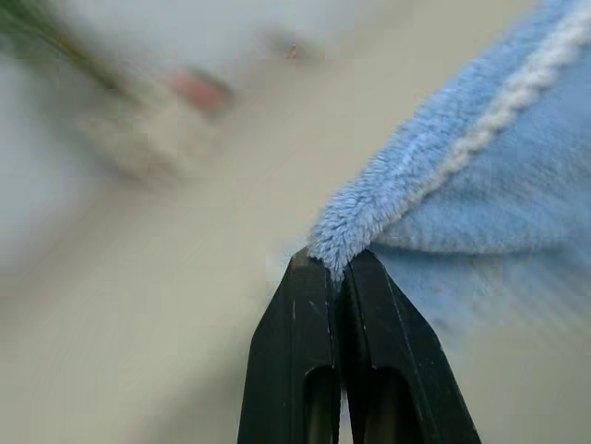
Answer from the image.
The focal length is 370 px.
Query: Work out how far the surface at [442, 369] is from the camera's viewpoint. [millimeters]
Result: About 61 millimeters
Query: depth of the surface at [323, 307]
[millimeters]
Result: About 69 millimeters
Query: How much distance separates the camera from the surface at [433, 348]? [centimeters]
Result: About 6.3 centimeters
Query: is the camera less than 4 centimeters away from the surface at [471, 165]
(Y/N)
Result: N
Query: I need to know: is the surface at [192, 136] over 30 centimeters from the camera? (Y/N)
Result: Y
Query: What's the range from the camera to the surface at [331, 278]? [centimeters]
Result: About 7.7 centimeters
